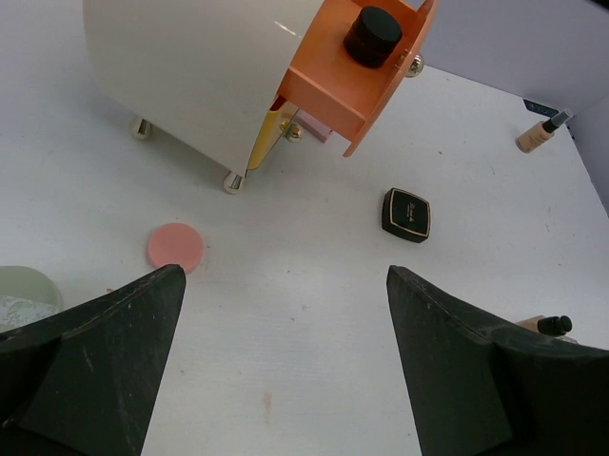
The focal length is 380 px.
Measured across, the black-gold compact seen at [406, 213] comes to 7 cm.
